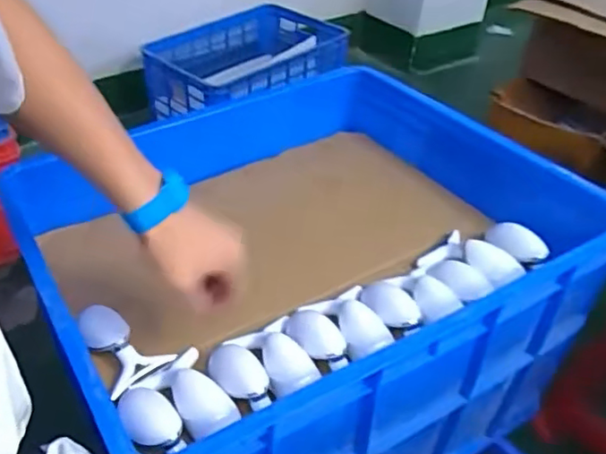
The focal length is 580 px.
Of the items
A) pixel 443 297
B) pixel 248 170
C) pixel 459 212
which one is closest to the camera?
pixel 443 297

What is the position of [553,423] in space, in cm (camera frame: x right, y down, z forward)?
(46.2, 36.9, 113.3)

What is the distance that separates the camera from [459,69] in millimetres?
2282

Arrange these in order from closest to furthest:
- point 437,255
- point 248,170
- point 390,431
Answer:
point 390,431
point 437,255
point 248,170

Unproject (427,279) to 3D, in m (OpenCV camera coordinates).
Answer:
(0.137, 0.061, 0.674)

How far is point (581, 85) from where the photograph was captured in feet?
4.253

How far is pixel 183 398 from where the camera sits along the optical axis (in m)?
0.538

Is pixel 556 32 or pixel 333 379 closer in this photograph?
pixel 333 379

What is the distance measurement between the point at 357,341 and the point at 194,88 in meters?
1.277

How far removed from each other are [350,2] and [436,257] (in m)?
1.603

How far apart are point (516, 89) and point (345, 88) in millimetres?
617

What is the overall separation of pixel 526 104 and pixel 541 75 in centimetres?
6.9

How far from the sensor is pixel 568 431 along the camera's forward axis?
111.8 centimetres

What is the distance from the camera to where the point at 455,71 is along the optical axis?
7.447 ft

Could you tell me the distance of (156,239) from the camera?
47.1cm

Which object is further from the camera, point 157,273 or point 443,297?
point 157,273

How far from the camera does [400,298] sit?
64.6 centimetres

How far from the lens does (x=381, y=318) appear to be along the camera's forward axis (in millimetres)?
631

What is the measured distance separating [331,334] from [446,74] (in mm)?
1883

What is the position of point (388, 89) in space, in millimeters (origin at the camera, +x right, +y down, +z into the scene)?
(119, -197, 874)

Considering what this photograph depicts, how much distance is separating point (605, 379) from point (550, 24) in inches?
27.99

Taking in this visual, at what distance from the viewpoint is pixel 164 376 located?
1.860 ft

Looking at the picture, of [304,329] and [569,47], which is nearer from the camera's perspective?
[304,329]
